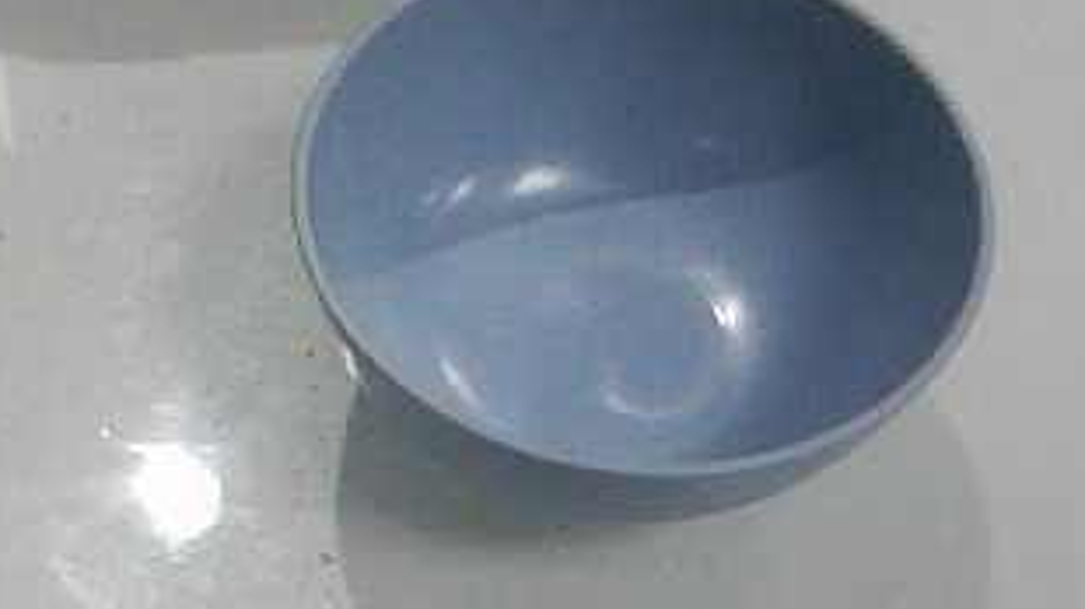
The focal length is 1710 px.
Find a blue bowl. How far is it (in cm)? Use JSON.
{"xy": [645, 211], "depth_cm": 40.1}
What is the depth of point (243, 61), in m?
0.436
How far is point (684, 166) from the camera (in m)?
0.398
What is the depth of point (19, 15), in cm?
44.6
